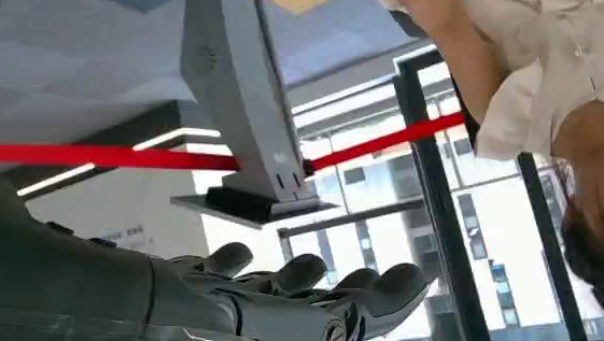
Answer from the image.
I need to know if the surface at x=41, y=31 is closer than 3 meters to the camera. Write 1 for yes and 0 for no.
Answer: 1
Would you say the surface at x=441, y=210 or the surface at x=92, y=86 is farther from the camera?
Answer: The surface at x=441, y=210.
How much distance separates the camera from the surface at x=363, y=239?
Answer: 4.00 meters.
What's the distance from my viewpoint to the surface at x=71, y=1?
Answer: 1.83 meters.
